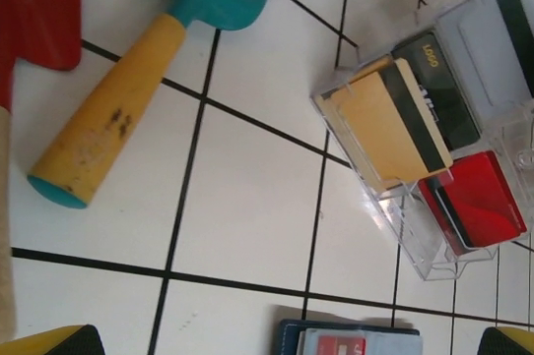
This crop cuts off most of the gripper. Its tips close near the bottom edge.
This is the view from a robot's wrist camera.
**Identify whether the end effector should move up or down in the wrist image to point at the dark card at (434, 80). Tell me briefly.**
Up, as the camera sees it.

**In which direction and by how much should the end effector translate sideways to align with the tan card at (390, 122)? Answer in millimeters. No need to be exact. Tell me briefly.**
For the tan card at (390, 122): 69 millimetres to the right.

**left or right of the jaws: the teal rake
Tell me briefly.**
Left, judging by the image.

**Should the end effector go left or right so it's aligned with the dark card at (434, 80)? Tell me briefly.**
My answer: right.

